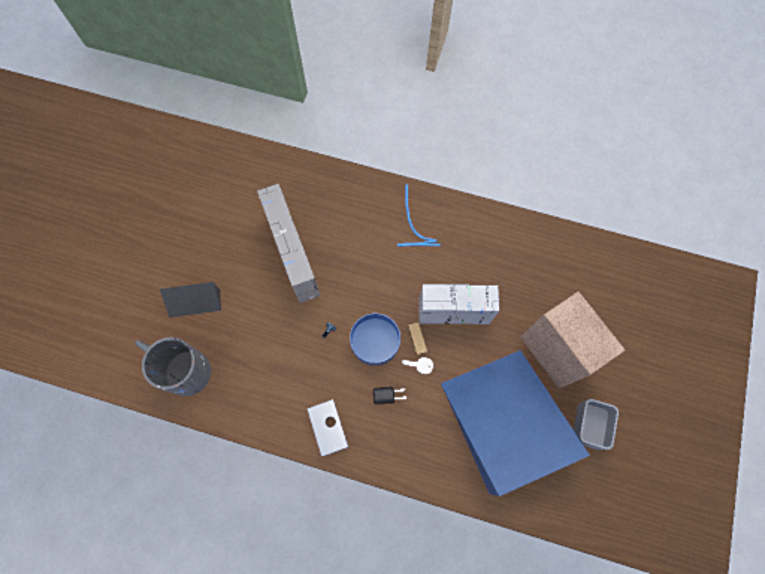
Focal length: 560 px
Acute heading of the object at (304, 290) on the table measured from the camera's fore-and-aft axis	23 deg
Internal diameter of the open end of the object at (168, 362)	74mm
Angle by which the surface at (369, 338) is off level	0 deg
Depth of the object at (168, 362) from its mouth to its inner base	92mm
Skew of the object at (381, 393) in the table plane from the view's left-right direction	4 deg
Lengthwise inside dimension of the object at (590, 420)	66mm
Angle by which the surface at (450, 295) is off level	0 deg
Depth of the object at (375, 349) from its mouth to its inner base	29mm
